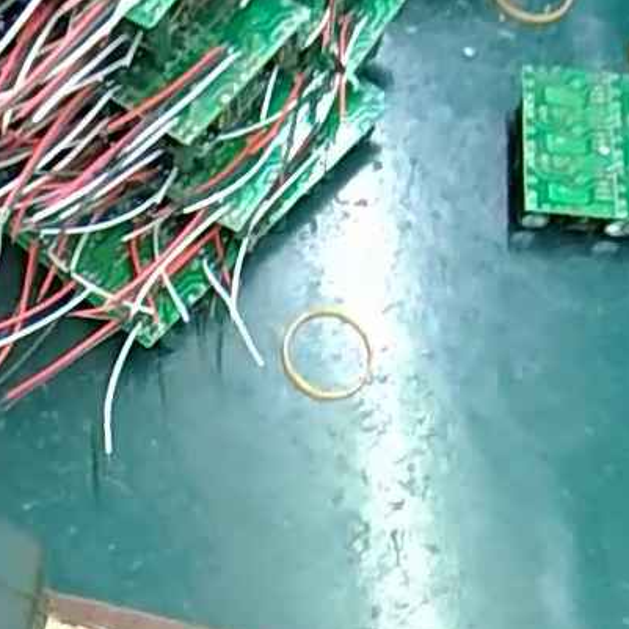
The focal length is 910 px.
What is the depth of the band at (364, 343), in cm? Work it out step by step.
Edges: (326, 306), (326, 402)
Physical size ≈ 2.9 cm
Size in pixels = 402 - 306 = 96 px
Depth = focal length × physical size / size in pixels = 910 × 2.9 / 96 = 27.5 cm
